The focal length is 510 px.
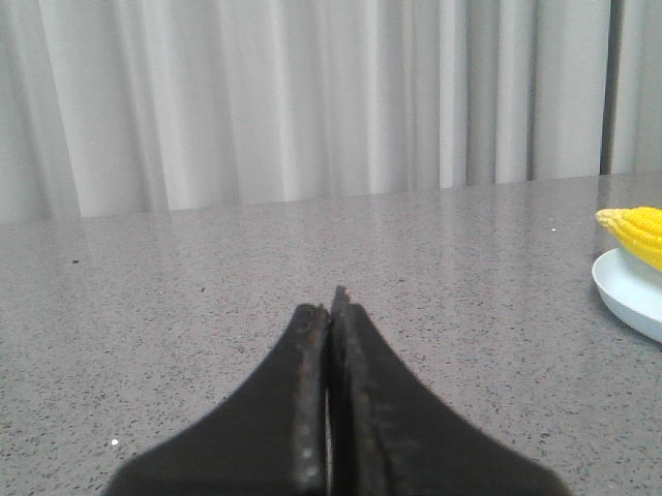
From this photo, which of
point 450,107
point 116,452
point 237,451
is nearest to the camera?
point 237,451

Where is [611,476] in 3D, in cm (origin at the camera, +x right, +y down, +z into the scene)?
(12.0, 10.8, 21.9)

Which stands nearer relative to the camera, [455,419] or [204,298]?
[455,419]

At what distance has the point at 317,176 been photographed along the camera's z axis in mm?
762

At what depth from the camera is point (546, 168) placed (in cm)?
79.5

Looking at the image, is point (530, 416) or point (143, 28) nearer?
point (530, 416)

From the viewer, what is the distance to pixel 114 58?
2.334 feet

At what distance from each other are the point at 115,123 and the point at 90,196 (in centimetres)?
11.3

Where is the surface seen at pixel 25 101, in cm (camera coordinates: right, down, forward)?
(-43.3, -17.4, 72.3)

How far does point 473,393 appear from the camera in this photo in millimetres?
282

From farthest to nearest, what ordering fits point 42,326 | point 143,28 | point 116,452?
point 143,28, point 42,326, point 116,452

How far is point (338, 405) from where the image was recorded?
9.5 cm

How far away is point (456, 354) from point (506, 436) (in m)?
0.075

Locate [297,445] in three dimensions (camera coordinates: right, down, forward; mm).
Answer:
(-4, 27, 63)

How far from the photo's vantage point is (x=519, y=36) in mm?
723

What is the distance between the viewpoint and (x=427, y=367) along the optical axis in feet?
1.012

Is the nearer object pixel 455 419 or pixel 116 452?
pixel 455 419

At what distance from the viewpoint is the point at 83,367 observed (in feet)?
1.117

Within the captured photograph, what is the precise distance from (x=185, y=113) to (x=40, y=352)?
43.1 cm

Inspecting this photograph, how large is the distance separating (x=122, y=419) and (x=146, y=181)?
20.93 inches

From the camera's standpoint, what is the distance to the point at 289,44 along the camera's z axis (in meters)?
0.696

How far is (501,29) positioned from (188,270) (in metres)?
0.545

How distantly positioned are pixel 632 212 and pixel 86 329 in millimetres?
439
